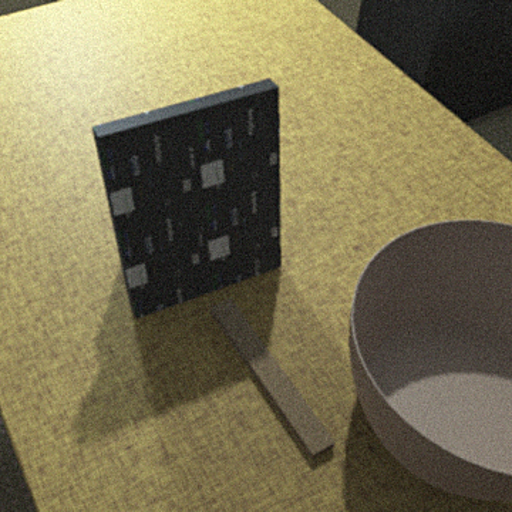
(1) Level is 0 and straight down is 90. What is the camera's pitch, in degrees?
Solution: 50°
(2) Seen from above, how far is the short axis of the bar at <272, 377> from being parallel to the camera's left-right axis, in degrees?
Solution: 35°
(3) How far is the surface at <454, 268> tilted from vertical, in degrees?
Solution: 14°
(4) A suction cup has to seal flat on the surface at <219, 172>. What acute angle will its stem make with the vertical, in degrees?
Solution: 80°
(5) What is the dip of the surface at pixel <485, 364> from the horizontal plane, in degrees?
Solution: 0°
